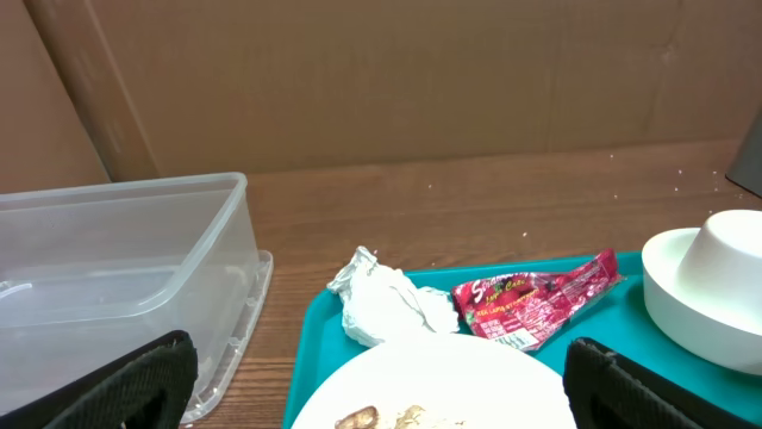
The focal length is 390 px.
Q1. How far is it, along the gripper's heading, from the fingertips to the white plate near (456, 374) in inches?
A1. ~4.5 inches

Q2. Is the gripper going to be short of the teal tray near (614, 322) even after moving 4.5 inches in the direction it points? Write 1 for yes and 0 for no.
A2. 1

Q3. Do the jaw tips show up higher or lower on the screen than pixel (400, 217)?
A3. lower

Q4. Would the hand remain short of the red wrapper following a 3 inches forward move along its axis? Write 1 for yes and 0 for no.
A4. 1

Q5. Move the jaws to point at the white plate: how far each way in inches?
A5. right 2.0 inches / down 5.3 inches

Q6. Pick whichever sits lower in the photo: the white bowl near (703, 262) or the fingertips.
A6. the fingertips

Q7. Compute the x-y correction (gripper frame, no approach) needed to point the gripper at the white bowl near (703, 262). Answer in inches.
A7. right 8.4 inches / down 2.7 inches

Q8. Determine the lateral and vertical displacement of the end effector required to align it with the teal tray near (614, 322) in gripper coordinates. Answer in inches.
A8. right 7.2 inches / down 5.3 inches

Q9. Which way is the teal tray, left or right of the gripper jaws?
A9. right

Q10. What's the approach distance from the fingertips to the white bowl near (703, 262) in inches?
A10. ~5.7 inches

